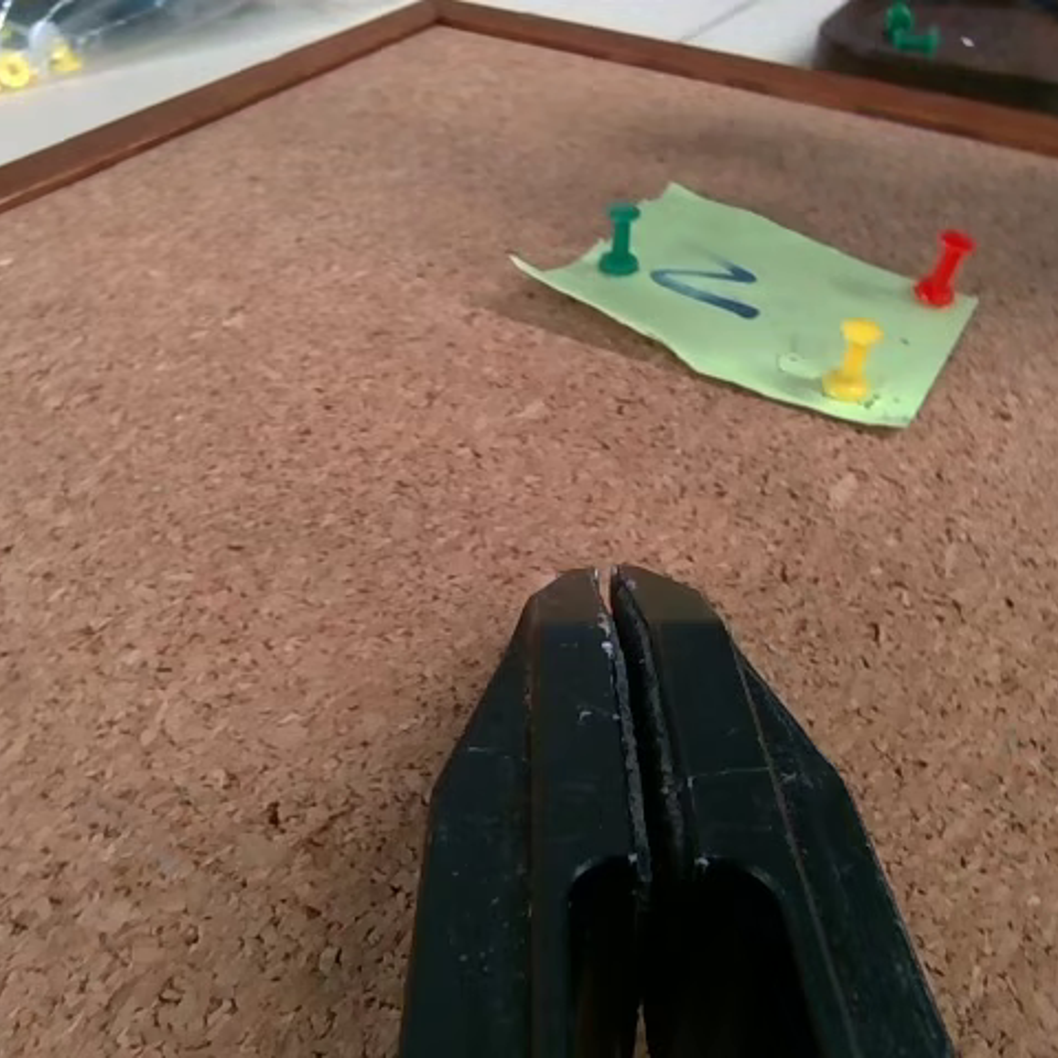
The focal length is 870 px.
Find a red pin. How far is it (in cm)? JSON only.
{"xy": [942, 265], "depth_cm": 16.1}
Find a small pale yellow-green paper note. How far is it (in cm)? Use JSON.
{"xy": [748, 294], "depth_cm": 16.5}
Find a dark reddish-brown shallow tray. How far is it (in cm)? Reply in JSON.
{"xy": [979, 49], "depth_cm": 26.2}
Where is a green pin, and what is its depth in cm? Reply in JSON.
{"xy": [622, 234], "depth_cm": 17.3}
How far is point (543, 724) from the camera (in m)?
0.069
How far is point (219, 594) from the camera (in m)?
0.115
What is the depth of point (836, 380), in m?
0.145
